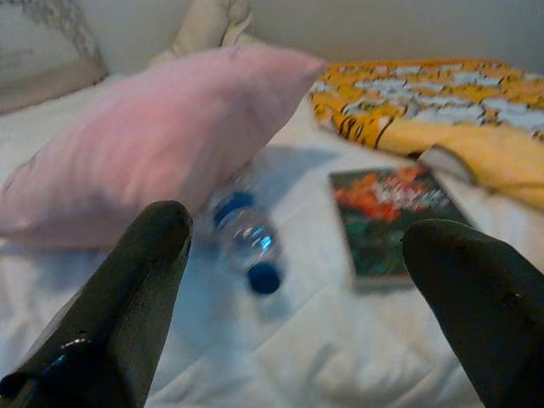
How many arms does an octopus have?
Eight
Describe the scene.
A pink pillow leans over a clear plastic bottle on a white bed. To the right is a dark green book with red on its cover, and behind it lies a yellow patterned blanket. The dark fingers of a gripper show at the lower left and right.
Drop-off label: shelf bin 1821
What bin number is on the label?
Bin 1821
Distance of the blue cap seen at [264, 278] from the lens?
around 279 millimeters
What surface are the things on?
A white bedsheet or quilt
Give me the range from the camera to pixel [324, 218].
around 394 millimeters
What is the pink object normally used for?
It is a pillow, normally used for resting your head on.
